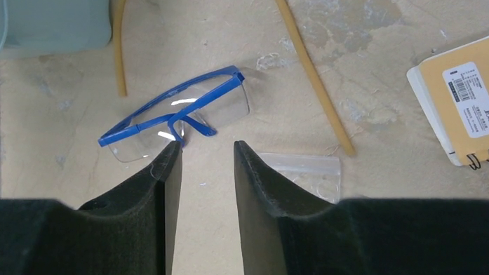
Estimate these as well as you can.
Q: Work out how far the gripper fingertips are from the yellow notebook near [469, 99].
Options: 103 mm | 192 mm | 664 mm | 357 mm
A: 192 mm
